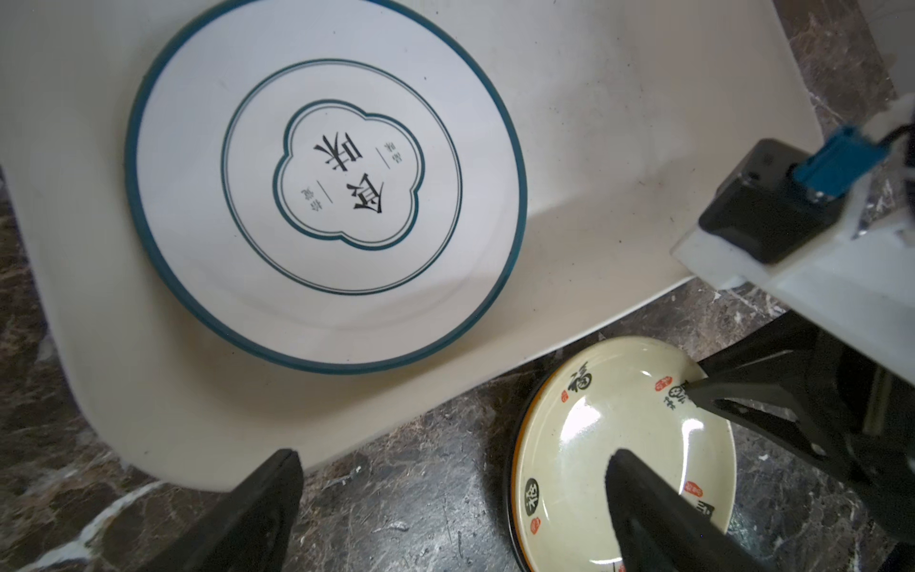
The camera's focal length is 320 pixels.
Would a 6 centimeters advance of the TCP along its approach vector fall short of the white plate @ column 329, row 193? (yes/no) Yes.
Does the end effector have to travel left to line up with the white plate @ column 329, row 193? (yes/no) Yes.
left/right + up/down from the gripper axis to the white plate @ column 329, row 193 6.0 centimeters to the left and 5.5 centimeters up.
